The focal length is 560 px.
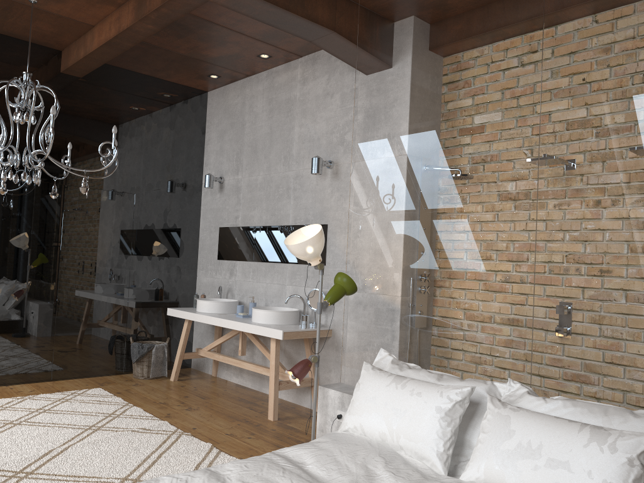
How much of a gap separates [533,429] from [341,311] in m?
2.65

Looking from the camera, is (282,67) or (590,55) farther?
(282,67)

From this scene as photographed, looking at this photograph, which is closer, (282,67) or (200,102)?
(282,67)

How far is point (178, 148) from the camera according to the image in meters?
6.58

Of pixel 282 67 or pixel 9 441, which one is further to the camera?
pixel 282 67

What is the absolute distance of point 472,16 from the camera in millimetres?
3334

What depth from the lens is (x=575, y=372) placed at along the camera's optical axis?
275cm

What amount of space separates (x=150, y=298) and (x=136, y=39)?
2898mm

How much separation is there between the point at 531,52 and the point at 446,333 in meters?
1.65

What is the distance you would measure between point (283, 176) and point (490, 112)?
9.10ft

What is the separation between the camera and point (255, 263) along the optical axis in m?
5.87

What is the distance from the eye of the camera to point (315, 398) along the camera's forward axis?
360 centimetres

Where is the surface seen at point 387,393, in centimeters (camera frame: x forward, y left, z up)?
(290, -34, -79)

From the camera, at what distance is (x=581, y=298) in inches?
109

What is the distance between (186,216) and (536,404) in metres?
4.97

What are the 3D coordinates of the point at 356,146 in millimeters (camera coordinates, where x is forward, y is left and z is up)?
(3987, -245, 677)

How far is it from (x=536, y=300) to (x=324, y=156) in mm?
2748

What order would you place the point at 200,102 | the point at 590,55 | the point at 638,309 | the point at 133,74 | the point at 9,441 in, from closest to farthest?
1. the point at 638,309
2. the point at 590,55
3. the point at 9,441
4. the point at 133,74
5. the point at 200,102

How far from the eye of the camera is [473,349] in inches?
125

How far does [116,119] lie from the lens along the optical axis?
6077 mm

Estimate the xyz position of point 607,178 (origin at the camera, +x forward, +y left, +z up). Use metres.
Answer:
(2.70, -1.38, 0.31)

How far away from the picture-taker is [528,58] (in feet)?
10.0

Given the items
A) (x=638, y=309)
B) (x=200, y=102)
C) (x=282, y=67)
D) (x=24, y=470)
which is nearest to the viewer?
(x=638, y=309)
